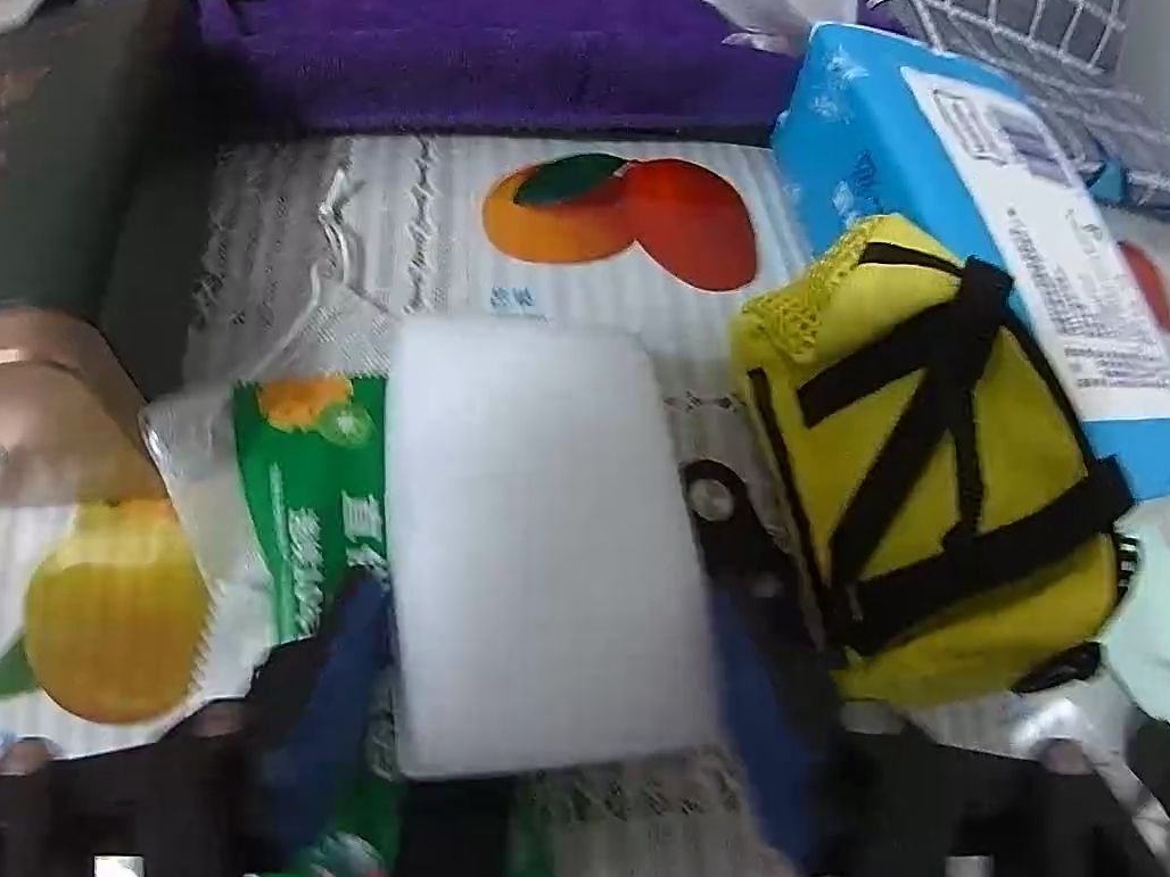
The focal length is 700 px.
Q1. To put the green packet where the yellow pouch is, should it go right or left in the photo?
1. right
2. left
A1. 1.

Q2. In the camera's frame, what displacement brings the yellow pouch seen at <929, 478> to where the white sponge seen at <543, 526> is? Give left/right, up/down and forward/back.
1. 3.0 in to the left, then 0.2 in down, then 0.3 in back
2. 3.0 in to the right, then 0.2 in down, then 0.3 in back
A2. 1.

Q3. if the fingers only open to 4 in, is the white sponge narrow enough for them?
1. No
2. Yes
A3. 2.

